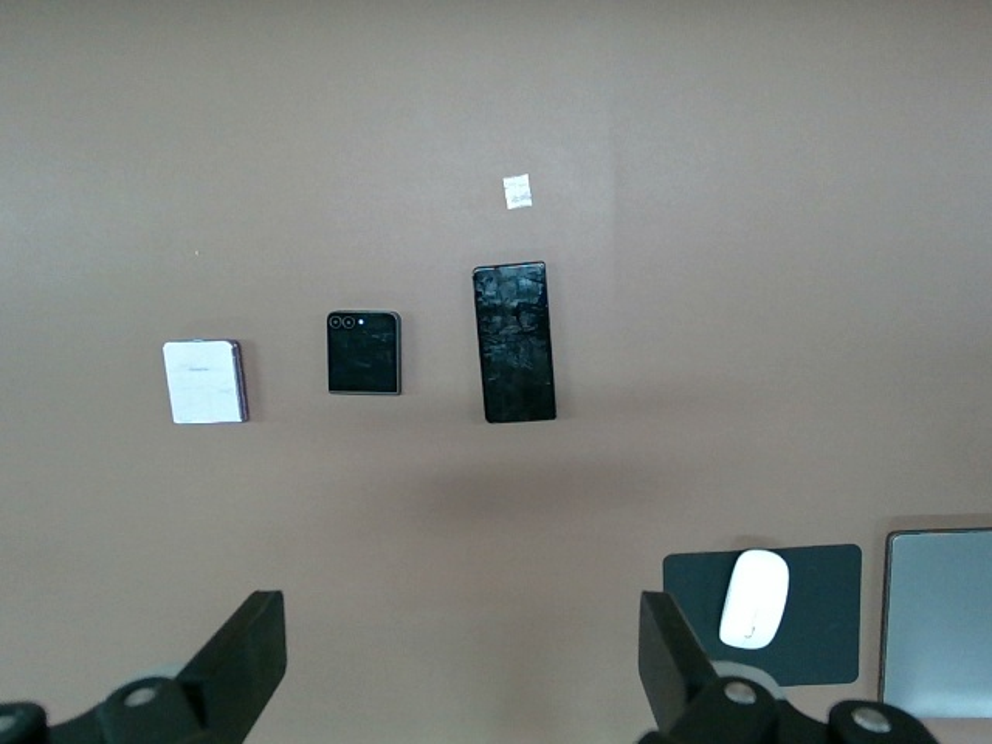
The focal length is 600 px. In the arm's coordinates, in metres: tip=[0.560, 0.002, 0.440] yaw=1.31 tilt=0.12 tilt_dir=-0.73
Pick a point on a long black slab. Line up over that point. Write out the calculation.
Long black slab: pixel (515, 343)
Where the gripper would land: (515, 353)
Offset right in the image ≈ 0.001 m
Offset up in the image ≈ 0.009 m
Image right, in the arm's axes = (cos(yaw), sin(yaw)) = (cos(1.31), sin(1.31)) = (0.258, 0.966)
Image up, in the arm's axes = (-sin(yaw), cos(yaw)) = (-0.966, 0.258)
Move = offset right × image right + offset up × image up = 0.001 × (0.258, 0.966) + 0.009 × (-0.966, 0.258) = (-0.008, 0.003) m
Target = tip + move = (0.560, 0.002) + (-0.008, 0.003) = (0.552, 0.005) m
Distance to move = √((-0.008)² + 0.003²) = 0.009 m
Lined up before the move (within 0.02 m)? 0.009 < 0.02, so yes
